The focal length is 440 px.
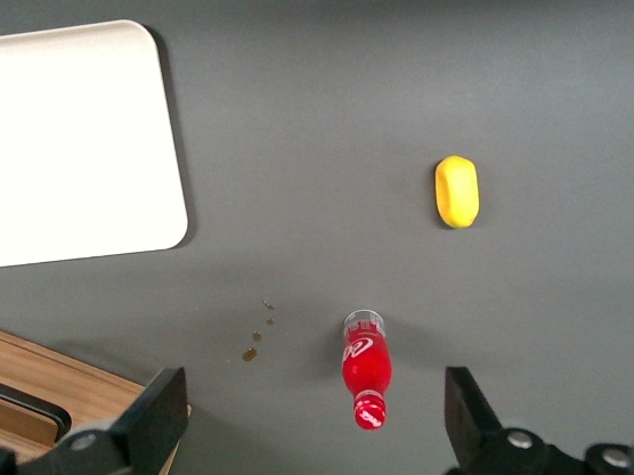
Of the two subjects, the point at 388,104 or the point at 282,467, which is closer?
the point at 388,104

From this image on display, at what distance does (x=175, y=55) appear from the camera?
503 millimetres

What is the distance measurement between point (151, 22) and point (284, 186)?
23.8 centimetres

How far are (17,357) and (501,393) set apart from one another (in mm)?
616

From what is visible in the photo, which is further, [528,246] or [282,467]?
[282,467]

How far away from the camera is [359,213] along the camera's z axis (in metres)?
0.530

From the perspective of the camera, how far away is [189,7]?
1.610ft

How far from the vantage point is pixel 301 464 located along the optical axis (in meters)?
0.613

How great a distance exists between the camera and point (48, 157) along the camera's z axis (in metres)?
0.537

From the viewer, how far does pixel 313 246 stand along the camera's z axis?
54.3 cm

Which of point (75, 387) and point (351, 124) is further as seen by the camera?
point (75, 387)

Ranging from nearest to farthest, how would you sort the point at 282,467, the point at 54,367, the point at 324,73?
the point at 324,73 → the point at 54,367 → the point at 282,467

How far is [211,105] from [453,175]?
288 mm

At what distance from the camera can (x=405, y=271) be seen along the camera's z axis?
543 millimetres

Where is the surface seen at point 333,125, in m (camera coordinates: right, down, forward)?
(0.020, -0.131, 0.509)

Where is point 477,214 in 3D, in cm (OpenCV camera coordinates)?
(19.4, -2.8, 52.1)

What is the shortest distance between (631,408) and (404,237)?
15.18 inches

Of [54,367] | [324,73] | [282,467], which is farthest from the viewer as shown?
[282,467]

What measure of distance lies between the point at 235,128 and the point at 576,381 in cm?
54.0

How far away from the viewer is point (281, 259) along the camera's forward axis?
550 mm

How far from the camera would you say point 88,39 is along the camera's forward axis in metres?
0.504

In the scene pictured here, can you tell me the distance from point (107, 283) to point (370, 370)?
356 millimetres

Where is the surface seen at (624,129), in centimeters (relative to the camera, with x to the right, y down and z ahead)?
(35.9, -12.7, 48.8)
